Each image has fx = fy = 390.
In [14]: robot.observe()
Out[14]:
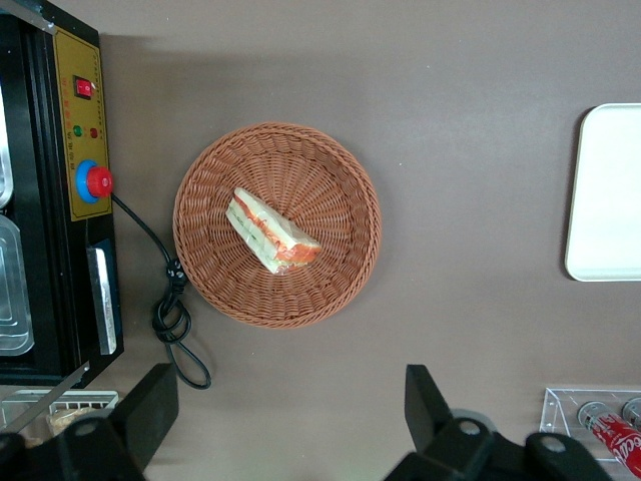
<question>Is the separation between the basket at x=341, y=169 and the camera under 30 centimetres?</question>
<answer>no</answer>
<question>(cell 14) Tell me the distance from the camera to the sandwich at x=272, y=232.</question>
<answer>roughly 49.3 centimetres</answer>
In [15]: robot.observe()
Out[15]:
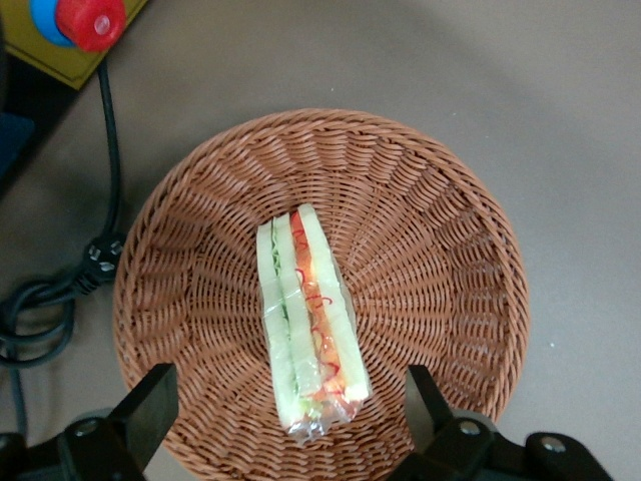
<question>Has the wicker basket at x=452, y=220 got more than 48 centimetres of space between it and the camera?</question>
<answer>no</answer>
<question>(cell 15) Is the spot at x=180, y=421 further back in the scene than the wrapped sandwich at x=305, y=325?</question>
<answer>yes</answer>
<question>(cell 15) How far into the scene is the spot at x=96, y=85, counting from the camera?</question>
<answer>roughly 31.2 centimetres</answer>
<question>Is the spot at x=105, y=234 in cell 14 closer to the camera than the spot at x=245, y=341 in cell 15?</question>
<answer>no</answer>
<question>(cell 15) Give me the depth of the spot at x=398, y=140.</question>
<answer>roughly 26.3 centimetres</answer>
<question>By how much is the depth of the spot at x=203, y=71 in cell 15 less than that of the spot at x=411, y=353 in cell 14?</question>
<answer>32.6 centimetres</answer>
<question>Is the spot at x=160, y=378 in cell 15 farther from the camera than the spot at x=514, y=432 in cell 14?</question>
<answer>no</answer>
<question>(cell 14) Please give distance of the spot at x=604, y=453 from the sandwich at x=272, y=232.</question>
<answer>roughly 69.3 centimetres</answer>
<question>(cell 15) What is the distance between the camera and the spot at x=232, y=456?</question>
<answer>roughly 29.4 centimetres</answer>
